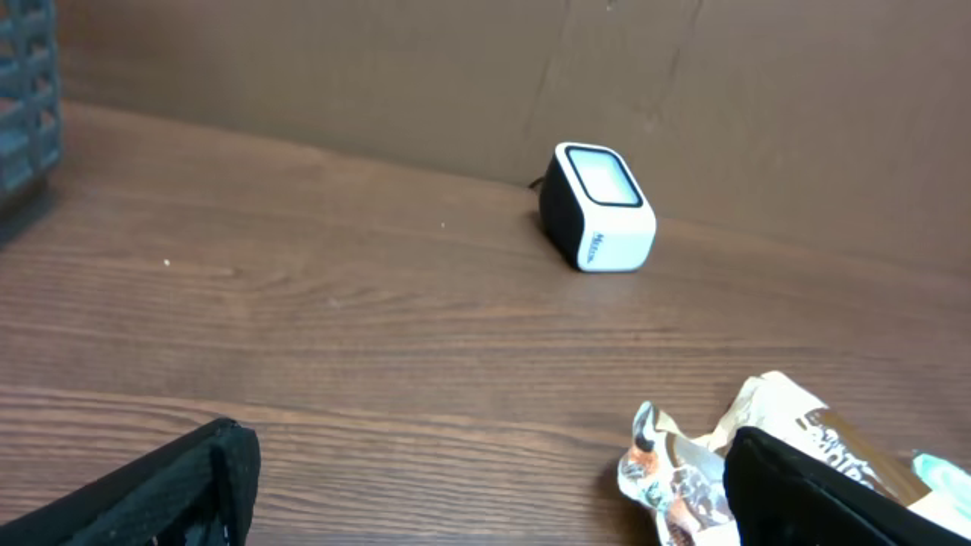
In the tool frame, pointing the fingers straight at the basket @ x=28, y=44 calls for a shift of 27.5 cm to the left and 6.6 cm up.
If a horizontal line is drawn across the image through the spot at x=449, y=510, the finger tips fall above it.
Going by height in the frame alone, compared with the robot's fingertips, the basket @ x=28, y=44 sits higher.
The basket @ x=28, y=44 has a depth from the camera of 29.4 cm.
